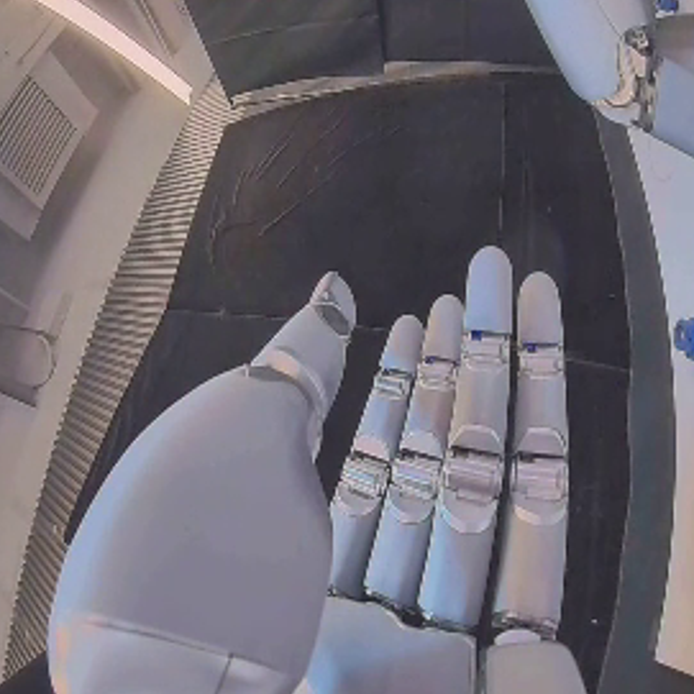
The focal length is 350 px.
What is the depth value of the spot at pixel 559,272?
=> 26.8 in
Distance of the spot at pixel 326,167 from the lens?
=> 39.5 in
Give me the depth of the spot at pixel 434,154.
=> 34.8 in
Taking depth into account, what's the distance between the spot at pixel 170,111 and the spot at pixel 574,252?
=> 77.8 in
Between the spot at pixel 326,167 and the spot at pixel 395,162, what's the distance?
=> 8.3 in
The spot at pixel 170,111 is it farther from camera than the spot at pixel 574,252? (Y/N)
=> Y
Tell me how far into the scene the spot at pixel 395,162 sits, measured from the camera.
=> 36.2 in
